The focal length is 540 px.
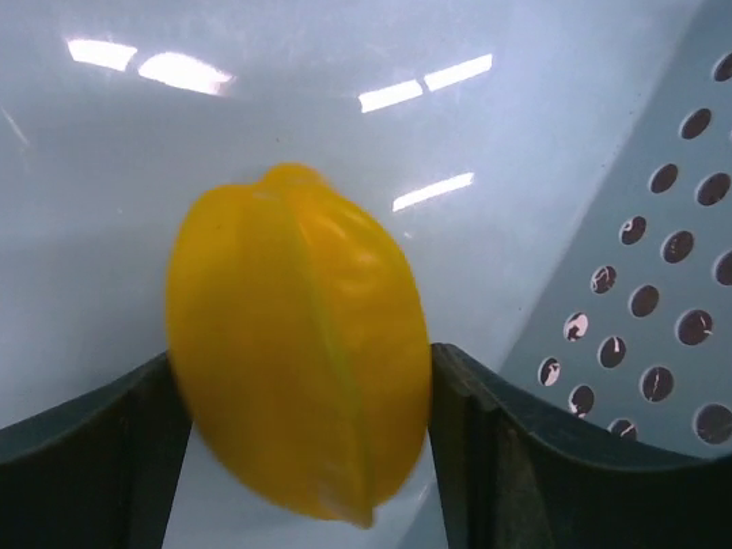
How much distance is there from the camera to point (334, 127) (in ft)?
0.47

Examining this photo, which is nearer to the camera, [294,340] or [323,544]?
[294,340]

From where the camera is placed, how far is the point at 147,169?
0.448 ft

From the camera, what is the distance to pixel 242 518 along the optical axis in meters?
0.17

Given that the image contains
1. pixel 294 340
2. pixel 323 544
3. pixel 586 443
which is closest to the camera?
pixel 586 443

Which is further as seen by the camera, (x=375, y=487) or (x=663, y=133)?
(x=663, y=133)

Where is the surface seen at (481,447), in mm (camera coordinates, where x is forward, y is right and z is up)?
(98, 21, -32)

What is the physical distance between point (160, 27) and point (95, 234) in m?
0.06

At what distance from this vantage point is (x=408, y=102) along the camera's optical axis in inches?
5.66

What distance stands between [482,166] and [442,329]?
0.164 ft

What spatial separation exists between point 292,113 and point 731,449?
125mm

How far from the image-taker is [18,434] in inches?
3.09

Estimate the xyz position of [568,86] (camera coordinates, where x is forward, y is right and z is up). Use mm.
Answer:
(150, 55, 51)

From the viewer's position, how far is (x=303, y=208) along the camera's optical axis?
0.12 m

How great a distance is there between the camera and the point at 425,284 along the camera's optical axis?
0.16 m

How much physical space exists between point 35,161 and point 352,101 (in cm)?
8.2

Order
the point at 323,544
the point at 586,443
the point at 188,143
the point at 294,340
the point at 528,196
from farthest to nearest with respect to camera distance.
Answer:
1. the point at 323,544
2. the point at 528,196
3. the point at 188,143
4. the point at 294,340
5. the point at 586,443

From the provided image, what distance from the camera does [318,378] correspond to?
11.7 cm

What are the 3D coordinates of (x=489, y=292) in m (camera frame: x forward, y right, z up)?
(0.164, 0.037, -0.006)

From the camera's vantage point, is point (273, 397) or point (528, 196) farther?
point (528, 196)

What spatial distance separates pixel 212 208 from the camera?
12.2 centimetres

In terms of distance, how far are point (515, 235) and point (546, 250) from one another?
0.038 feet

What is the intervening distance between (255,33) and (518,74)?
2.74 inches
